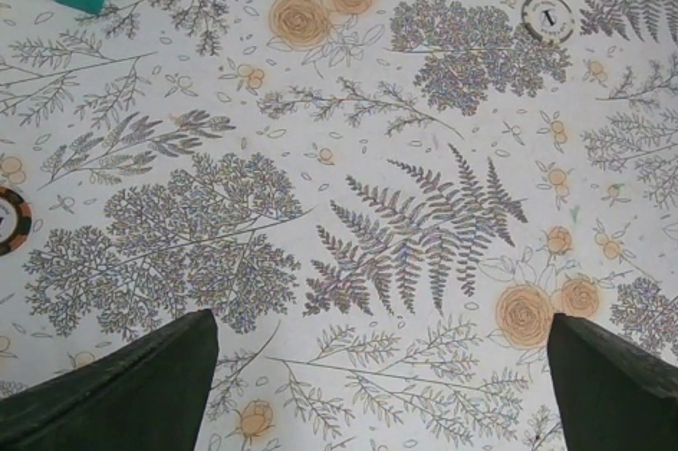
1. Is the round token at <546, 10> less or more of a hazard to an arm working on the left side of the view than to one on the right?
Less.
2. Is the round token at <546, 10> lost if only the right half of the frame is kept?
No.
